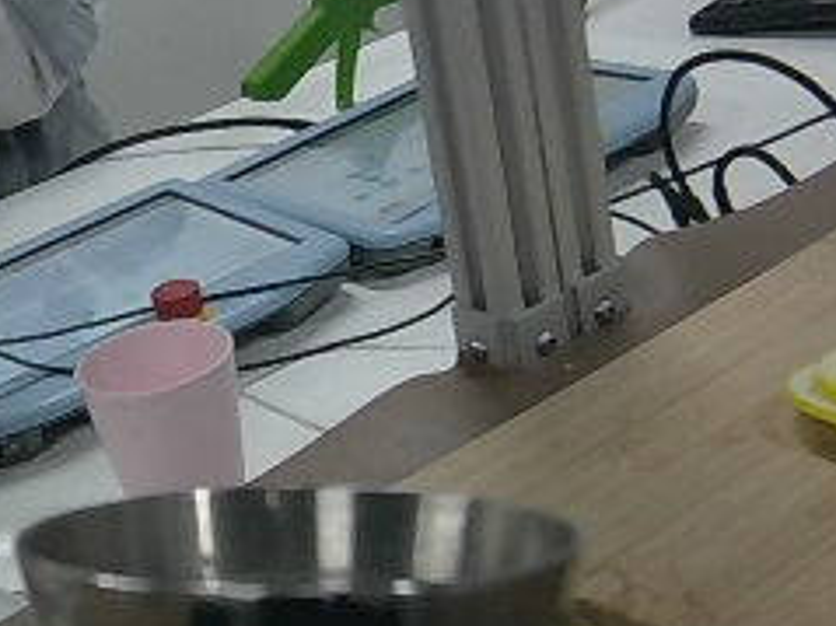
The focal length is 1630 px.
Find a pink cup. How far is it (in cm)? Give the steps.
Location: (159, 382)
Edge pixels: (92, 415), (235, 398)
Size in the image = √((235 − 92)² + (415 − 398)²) = 144 px
True size ≈ 6.6 cm
Depth = focal length × true size ÷ size in the image = 1630 × 6.6 ÷ 144 = 74.7 cm
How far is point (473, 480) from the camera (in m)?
0.529
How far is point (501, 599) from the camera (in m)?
0.123
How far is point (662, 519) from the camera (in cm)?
48.6
